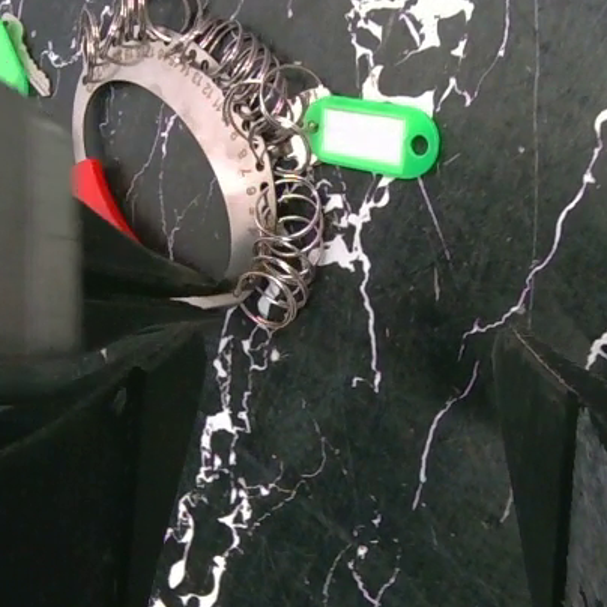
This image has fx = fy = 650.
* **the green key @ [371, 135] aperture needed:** 2.1 cm
